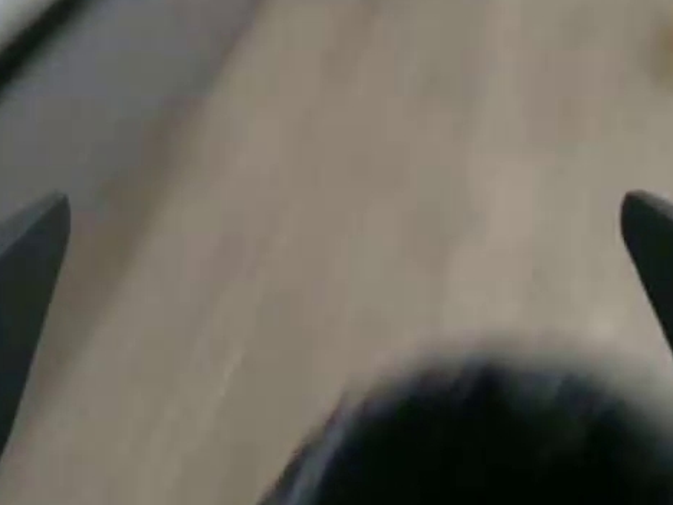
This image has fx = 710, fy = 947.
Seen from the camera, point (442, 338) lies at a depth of 67.6 centimeters.
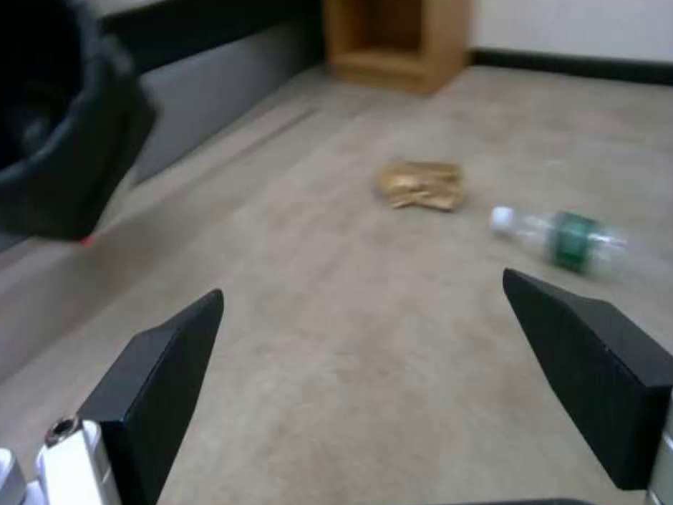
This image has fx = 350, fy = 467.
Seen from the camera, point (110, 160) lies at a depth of 45.6 centimeters.
